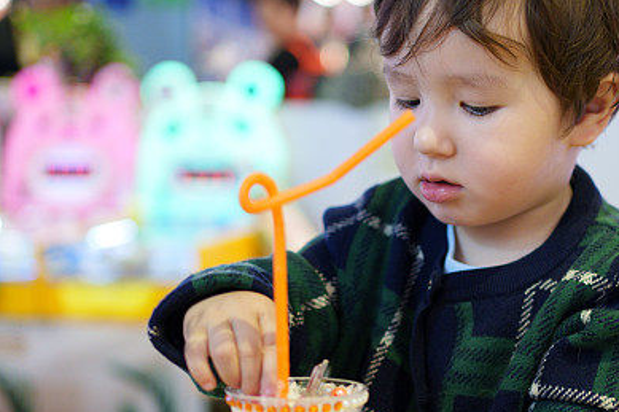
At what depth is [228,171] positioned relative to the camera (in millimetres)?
3708

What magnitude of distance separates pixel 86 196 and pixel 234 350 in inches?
122

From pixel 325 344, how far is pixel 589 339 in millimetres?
267

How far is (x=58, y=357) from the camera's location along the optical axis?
3702mm

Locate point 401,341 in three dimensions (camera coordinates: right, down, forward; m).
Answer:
(0.08, 0.12, 0.98)

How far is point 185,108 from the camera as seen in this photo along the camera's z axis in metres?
3.73

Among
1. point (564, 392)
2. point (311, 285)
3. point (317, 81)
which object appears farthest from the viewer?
point (317, 81)

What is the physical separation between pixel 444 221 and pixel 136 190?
3.06 metres

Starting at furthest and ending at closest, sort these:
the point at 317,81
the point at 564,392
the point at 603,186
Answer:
the point at 317,81, the point at 603,186, the point at 564,392

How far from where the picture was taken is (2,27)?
431 centimetres

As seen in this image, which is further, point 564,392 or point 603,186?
point 603,186

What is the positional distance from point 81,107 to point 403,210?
297cm

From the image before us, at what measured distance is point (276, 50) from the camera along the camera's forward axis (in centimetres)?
529

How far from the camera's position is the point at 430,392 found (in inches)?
37.5

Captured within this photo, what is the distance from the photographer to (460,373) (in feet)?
3.04

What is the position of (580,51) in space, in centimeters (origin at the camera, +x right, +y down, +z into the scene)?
(21, -12, 87)

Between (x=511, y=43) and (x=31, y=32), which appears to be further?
(x=31, y=32)

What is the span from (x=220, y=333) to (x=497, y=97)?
0.91ft

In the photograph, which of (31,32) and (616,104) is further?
(31,32)

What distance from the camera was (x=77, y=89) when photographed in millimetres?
3908

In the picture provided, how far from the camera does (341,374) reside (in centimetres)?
103

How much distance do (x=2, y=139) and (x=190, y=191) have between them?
0.91m

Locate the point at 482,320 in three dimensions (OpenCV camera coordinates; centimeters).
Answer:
(15, 10, 93)
